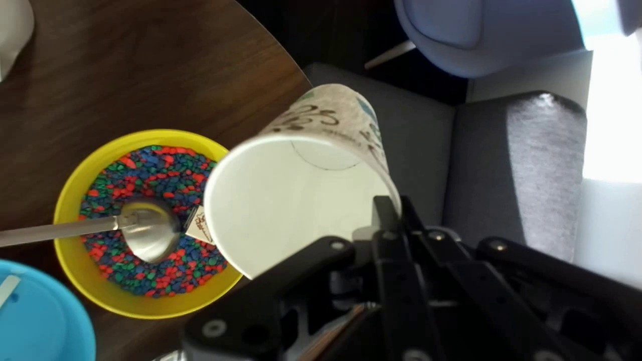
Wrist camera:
1. Q: distance between the yellow bowl near [146, 308] and the cup near [296, 192]? (in m) Number only.
0.226
2. Tell me how far into the scene the cup near [296, 192] sits, measured from the camera. (in m) Number only.
0.213
3. Measure the straight-line distance from the surface at [537, 125] to the surface at [185, 253]. (in m) Number only.
1.250
